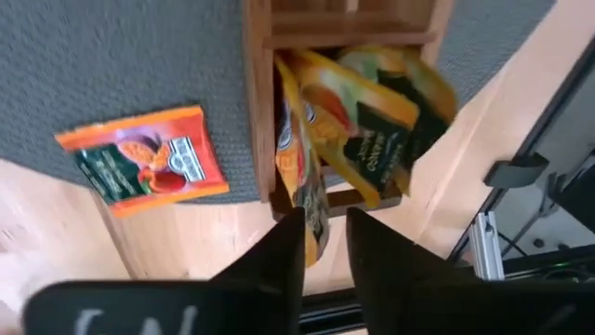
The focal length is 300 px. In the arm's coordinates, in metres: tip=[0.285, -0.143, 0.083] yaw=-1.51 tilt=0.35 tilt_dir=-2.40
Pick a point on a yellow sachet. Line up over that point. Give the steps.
Yellow sachet: pixel (311, 219)
Where the gripper would land: (323, 211)
Error right in the picture ≈ -0.005 m
Error up in the picture ≈ -0.003 m
Picture right, in the arm's axes = (cos(yaw), sin(yaw)) = (cos(-1.51), sin(-1.51)) = (0.061, -0.998)
Picture up, in the arm's axes = (-sin(yaw), cos(yaw)) = (0.998, 0.061)
Move = error right · picture right + error up · picture up = -0.005 · (0.061, -0.998) + (-0.003) · (0.998, 0.061) = (-0.003, 0.005) m
New position = tip + move = (0.285, -0.143) + (-0.003, 0.005) = (0.282, -0.138) m
Length of the move = √((-0.003)² + 0.005²) = 0.006 m
Lined up before the move (within 0.02 m)? 0.006 < 0.02, so yes
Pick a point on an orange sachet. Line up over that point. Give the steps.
Orange sachet: pixel (144, 158)
Where the gripper would land: (323, 211)
Error right in the picture ≈ -0.084 m
Error up in the picture ≈ -0.017 m (measured in the arm's xy plane; from this camera angle, the point appears above the landing spot)
Picture right, in the arm's axes = (cos(yaw), sin(yaw)) = (cos(-1.51), sin(-1.51)) = (0.061, -0.998)
Picture up, in the arm's axes = (-sin(yaw), cos(yaw)) = (0.998, 0.061)
Move = error right · picture right + error up · picture up = -0.084 · (0.061, -0.998) + (-0.017) · (0.998, 0.061) = (-0.022, 0.083) m
New position = tip + move = (0.285, -0.143) + (-0.022, 0.083) = (0.263, -0.060) m
Length of the move = √((-0.022)² + 0.083²) = 0.086 m
Lined up before the move (within 0.02 m)? 0.086 ≥ 0.02, so no
